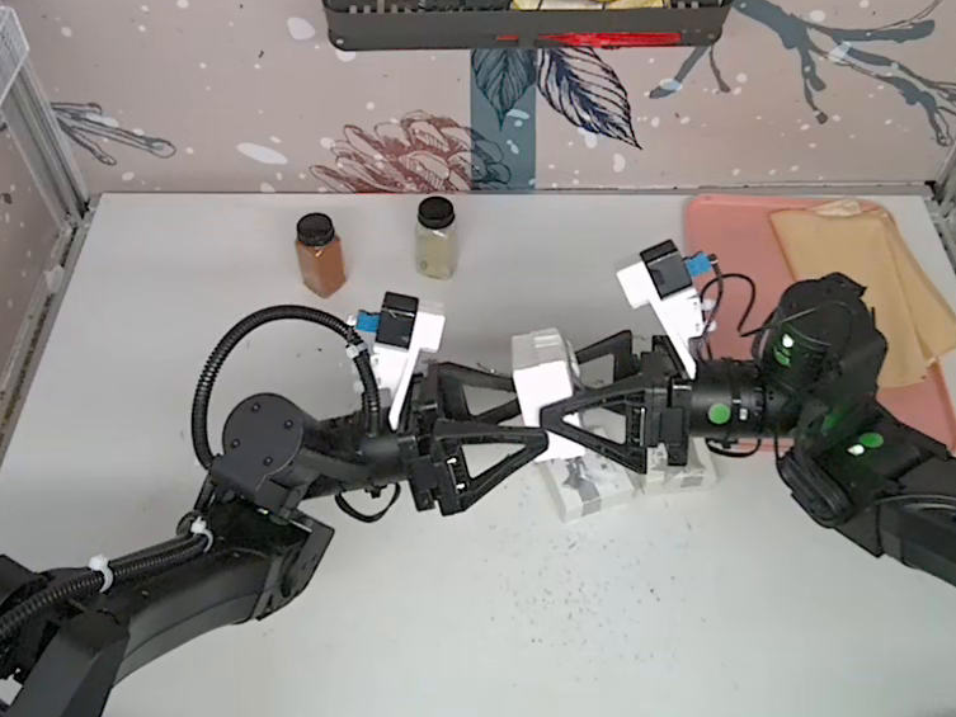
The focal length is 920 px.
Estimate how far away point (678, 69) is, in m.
1.141
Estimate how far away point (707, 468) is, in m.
0.936
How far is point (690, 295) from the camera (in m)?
0.638
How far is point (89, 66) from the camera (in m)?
1.122
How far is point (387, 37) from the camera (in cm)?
92.7
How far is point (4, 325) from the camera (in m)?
1.147
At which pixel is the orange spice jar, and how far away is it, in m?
(324, 263), 1.095 m
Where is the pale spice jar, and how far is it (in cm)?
(436, 235), 108.7 cm
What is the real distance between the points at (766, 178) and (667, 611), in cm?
63.4
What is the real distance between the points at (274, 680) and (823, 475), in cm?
55.4
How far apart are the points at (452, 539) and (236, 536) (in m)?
0.324
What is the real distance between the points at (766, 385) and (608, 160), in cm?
64.2
